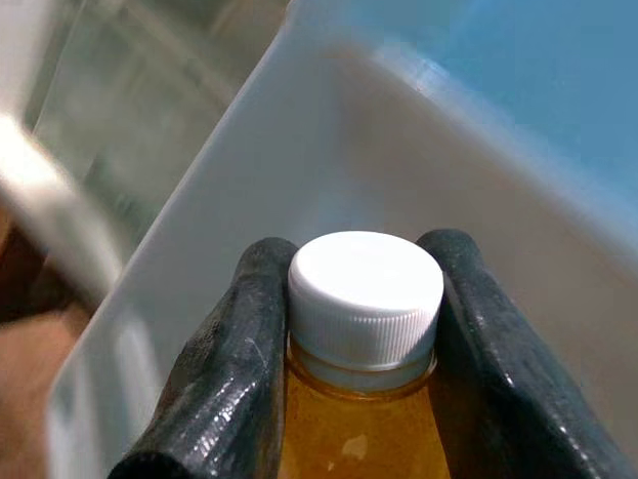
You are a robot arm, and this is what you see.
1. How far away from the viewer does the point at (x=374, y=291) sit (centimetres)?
6.8
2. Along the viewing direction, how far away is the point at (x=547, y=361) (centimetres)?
6.1
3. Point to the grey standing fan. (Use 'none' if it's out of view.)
none
